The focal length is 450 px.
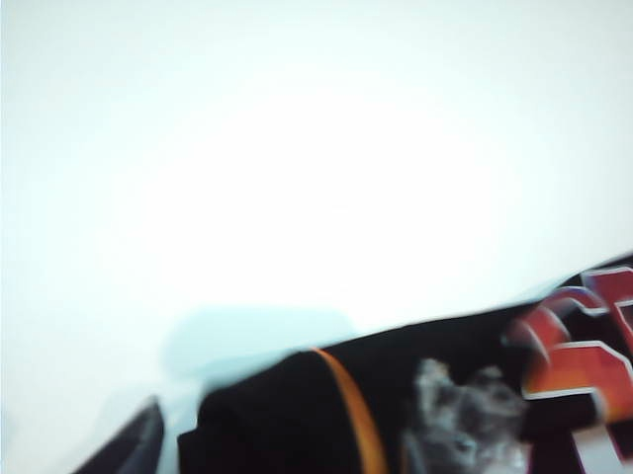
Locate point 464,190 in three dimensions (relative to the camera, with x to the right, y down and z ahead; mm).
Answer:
(86, -30, 278)

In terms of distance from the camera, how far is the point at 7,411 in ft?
0.548

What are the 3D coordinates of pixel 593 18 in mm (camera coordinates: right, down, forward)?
(247, -203, 413)

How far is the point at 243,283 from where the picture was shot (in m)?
0.213

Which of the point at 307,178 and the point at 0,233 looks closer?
the point at 0,233

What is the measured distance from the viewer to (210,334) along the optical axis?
199mm

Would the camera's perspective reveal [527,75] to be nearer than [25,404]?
No

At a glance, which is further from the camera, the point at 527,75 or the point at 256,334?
the point at 527,75

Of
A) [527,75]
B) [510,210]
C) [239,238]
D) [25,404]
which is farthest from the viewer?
[527,75]

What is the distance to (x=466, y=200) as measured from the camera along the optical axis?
0.275 metres

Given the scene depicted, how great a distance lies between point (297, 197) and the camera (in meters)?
0.241

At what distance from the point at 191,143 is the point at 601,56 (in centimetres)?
36.2

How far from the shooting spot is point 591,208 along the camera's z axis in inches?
11.98

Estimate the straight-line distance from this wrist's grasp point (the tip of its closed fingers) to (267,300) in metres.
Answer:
0.119

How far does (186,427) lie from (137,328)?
1.81 inches

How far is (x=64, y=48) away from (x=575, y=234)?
0.317 m

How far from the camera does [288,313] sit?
8.39 inches

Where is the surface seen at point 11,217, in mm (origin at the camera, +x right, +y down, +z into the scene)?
(-136, -9, 195)

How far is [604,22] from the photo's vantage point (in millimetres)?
416

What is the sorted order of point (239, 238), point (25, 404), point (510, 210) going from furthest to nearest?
1. point (510, 210)
2. point (239, 238)
3. point (25, 404)

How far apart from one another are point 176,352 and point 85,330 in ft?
0.123

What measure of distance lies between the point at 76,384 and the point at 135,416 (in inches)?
1.02

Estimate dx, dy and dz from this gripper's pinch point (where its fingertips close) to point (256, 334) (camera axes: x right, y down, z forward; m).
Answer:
(-0.022, 0.006, 0.110)

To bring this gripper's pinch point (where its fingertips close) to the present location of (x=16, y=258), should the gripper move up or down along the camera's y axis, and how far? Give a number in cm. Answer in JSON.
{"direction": "up", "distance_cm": 2.9}

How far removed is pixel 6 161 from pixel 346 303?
0.560ft

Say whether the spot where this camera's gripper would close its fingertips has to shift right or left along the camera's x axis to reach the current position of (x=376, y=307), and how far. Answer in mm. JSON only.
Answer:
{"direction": "right", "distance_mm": 35}

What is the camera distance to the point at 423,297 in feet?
0.780
